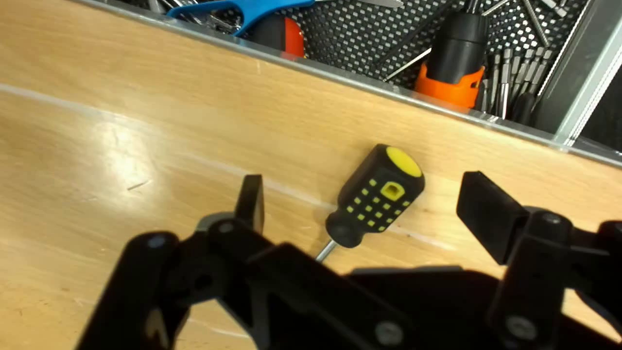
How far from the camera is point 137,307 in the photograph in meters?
0.08

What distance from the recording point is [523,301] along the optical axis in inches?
2.85

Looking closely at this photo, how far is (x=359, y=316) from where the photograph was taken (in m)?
0.07

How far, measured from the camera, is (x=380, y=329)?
6.8 centimetres

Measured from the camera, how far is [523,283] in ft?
0.25

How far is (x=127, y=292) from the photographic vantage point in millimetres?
81

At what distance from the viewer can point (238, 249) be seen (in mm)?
96
